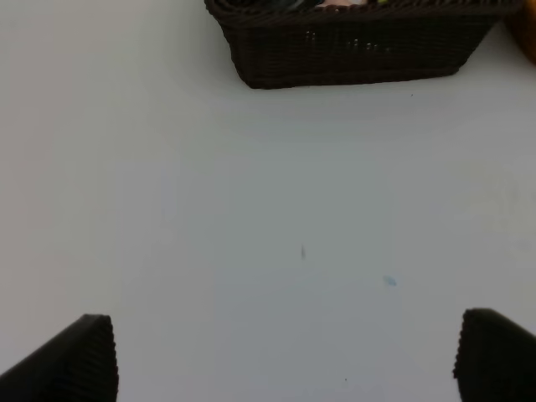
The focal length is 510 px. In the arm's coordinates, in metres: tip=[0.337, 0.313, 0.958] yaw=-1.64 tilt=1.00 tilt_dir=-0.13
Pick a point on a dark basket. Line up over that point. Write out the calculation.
Dark basket: at (352, 51)
Going straight down, the gripper lands: below the image
Offset right in the image ≈ 0.095 m
Offset up in the image ≈ 0.348 m
Image right, in the arm's axes = (cos(yaw), sin(yaw)) = (cos(-1.64), sin(-1.64)) = (-0.069, -0.998)
Image up, in the arm's axes = (-sin(yaw), cos(yaw)) = (0.998, -0.069)
Move = offset right * image right + offset up * image up = 0.095 * (-0.069, -0.998) + 0.348 * (0.998, -0.069) = (0.341, -0.119) m
Target = tip + move = (0.337, 0.313) + (0.341, -0.119) = (0.678, 0.194) m
Length of the move = sqrt(0.341^2 + (-0.119)^2) = 0.361 m
Lined up already (within 0.02 m)? 0.361 >= 0.02, so no
